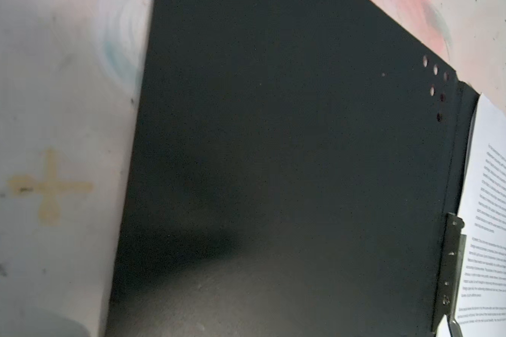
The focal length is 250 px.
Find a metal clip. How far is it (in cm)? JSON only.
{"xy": [455, 241], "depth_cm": 23.5}
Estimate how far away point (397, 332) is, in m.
0.20
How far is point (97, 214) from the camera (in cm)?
9.4
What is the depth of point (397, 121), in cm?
18.1
